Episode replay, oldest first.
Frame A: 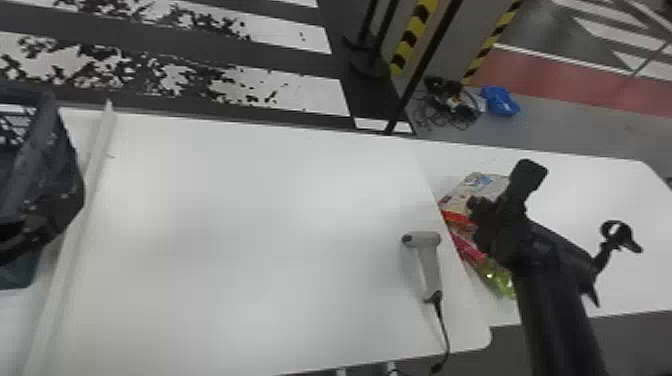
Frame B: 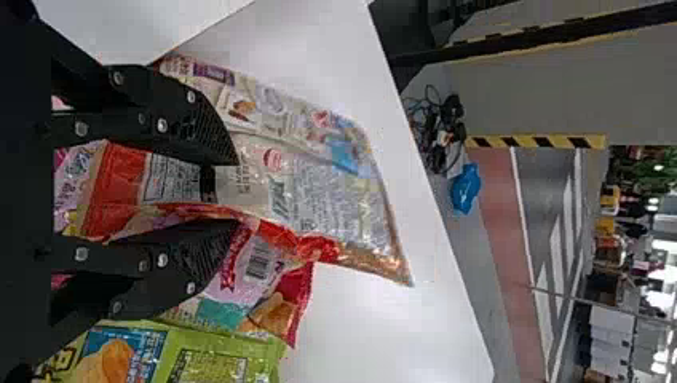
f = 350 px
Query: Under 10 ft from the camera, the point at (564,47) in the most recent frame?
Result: Yes.
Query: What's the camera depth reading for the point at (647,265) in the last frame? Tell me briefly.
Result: Depth: 30.1 ft.
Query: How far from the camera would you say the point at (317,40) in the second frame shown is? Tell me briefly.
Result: 1.3 ft.
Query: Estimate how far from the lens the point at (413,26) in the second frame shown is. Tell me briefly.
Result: 6.0 ft from the camera.
